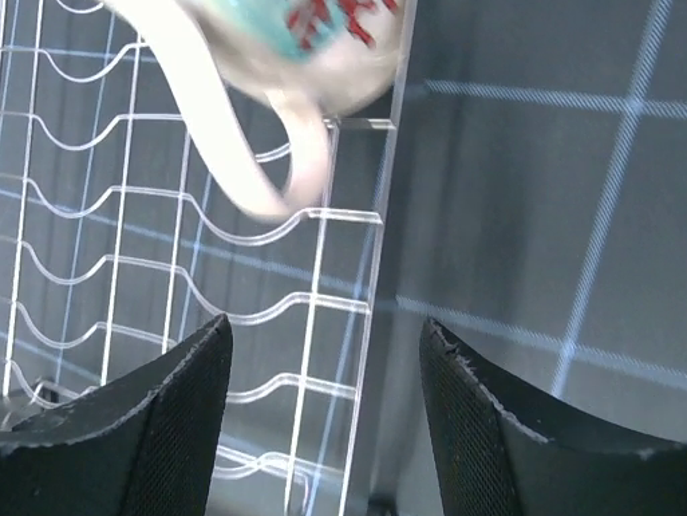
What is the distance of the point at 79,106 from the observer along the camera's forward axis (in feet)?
1.196

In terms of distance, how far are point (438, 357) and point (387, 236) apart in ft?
0.497

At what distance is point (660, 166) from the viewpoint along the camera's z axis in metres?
0.222

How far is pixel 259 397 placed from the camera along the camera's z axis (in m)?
0.301

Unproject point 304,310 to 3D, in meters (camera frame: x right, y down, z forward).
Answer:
(-0.021, 0.029, 0.288)

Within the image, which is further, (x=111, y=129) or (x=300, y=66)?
(x=111, y=129)

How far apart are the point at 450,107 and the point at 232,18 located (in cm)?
14.2

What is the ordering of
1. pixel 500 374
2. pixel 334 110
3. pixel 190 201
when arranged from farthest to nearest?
1. pixel 190 201
2. pixel 334 110
3. pixel 500 374

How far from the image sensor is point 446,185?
0.847 feet

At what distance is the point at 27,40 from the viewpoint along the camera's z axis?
0.388m

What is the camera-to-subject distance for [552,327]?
23.8 centimetres

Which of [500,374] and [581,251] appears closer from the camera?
[500,374]

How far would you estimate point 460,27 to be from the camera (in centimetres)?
25.6

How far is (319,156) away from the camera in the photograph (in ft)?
0.636

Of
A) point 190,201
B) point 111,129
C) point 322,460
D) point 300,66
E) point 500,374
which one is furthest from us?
point 111,129

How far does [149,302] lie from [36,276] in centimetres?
11.5

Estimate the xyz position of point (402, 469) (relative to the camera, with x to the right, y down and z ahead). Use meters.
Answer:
(0.030, 0.108, 0.266)

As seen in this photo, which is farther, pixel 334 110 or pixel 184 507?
pixel 334 110

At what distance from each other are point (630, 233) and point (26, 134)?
405 mm

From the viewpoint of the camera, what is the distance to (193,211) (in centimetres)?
31.9

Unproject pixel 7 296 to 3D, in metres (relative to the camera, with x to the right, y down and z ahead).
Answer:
(-0.259, 0.030, 0.396)

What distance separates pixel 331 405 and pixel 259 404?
47mm

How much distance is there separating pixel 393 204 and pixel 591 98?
10.1 centimetres
